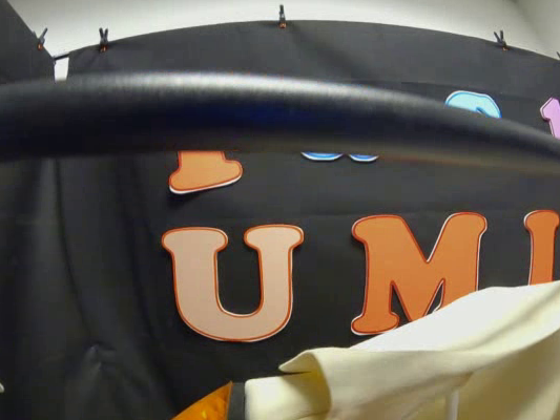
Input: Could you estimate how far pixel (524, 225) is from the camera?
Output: about 67.8 cm
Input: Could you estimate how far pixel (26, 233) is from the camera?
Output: about 60.3 cm
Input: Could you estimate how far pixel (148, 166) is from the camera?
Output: about 79.0 cm
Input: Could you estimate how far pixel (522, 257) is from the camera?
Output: about 66.7 cm
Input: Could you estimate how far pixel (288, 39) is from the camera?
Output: about 87.2 cm
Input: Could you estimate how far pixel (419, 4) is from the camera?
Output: about 90.0 cm
